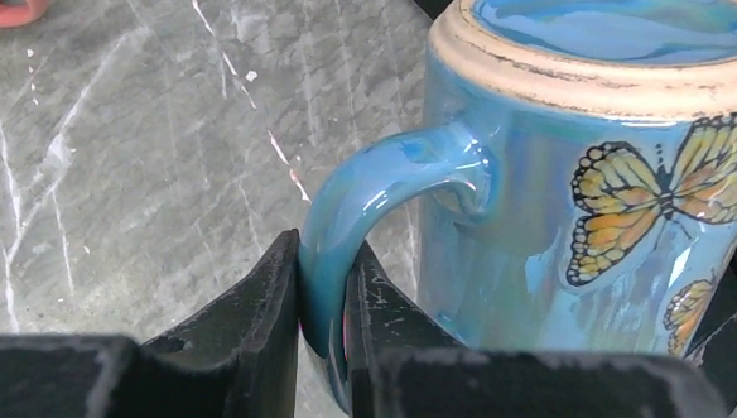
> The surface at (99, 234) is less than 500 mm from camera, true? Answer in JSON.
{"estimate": true}
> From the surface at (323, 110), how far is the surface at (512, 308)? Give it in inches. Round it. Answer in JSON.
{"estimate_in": 10}
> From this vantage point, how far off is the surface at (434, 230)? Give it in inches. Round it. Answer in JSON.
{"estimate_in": 6}
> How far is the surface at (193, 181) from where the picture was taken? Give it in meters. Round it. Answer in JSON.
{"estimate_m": 0.32}
